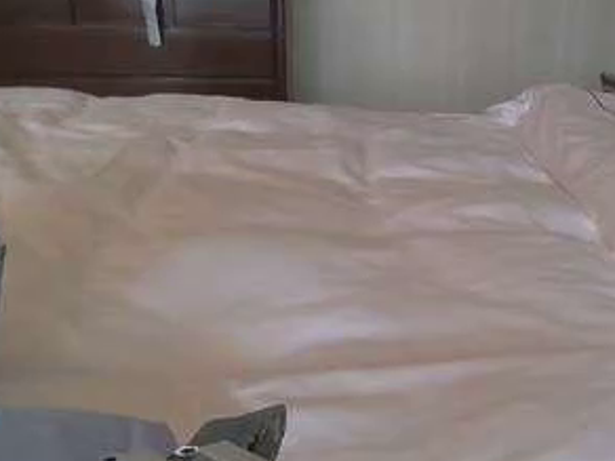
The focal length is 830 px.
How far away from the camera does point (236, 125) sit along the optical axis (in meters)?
1.560

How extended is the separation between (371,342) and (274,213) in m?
0.354

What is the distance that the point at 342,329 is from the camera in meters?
0.691

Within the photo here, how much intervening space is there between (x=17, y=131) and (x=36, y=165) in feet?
0.871

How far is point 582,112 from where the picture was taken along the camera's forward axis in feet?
4.500

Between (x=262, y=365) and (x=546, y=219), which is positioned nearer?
(x=262, y=365)

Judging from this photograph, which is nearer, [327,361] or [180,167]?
[327,361]

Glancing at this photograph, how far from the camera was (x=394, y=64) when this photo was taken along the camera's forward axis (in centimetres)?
368.1

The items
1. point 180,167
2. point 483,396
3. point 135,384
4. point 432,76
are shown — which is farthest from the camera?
point 432,76

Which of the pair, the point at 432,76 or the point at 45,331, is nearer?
the point at 45,331

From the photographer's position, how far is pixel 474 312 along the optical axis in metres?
0.701

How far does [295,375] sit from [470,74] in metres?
3.263

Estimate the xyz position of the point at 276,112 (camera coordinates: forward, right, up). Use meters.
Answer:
(1.649, -0.056, 0.231)

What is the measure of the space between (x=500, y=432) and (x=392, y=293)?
249 millimetres

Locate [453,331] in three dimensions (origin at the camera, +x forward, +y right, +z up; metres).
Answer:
(0.668, 0.120, -0.083)

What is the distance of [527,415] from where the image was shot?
532 millimetres

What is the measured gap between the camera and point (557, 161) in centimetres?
121.0

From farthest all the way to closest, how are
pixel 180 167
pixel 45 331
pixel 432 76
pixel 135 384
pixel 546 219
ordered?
pixel 432 76 > pixel 180 167 > pixel 546 219 > pixel 45 331 > pixel 135 384

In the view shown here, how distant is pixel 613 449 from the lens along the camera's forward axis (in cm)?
48.8

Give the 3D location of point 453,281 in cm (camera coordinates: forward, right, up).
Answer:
(76.9, 13.8, -4.8)

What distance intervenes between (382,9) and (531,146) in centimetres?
236.5

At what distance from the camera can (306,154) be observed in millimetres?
1291

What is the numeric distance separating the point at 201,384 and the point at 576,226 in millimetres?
502
